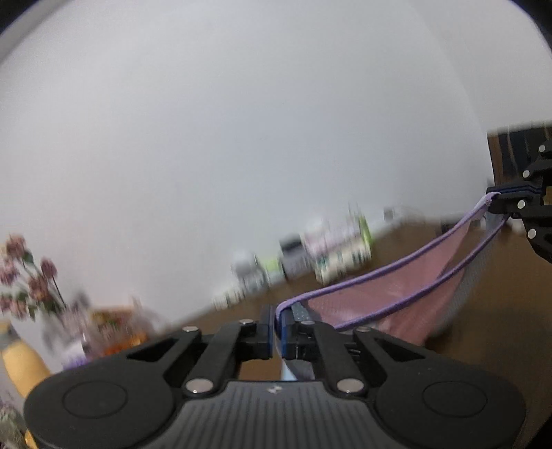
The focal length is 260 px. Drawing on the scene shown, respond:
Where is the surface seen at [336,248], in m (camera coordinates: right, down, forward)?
(0.147, -0.008, 0.618)

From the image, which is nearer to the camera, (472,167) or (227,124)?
(227,124)

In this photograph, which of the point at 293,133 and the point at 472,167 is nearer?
the point at 293,133

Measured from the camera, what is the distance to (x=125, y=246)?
30.58 inches

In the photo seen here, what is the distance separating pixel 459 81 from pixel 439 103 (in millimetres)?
269

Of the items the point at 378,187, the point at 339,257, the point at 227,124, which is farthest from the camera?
the point at 378,187

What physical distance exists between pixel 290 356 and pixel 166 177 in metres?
0.80

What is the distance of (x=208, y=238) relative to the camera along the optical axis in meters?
0.81

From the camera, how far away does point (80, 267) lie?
2.497 feet

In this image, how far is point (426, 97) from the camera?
0.81m

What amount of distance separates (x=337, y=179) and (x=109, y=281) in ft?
2.88

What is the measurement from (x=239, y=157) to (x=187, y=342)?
0.77 meters

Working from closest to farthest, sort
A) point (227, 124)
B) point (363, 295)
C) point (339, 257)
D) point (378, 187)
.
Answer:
1. point (363, 295)
2. point (339, 257)
3. point (227, 124)
4. point (378, 187)

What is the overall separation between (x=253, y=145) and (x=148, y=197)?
0.38 metres

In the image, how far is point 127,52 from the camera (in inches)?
25.29

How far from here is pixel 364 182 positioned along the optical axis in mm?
839

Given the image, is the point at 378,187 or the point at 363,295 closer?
the point at 363,295

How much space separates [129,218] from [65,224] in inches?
11.87

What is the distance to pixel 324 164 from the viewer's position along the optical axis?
0.81 m

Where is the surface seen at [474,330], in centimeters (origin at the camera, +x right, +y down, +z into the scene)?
(26.4, 10.5, 25.7)

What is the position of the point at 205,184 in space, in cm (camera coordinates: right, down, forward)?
(-22.2, -21.2, 78.0)

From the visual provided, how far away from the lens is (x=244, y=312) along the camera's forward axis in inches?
27.32

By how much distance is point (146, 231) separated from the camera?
0.78 m
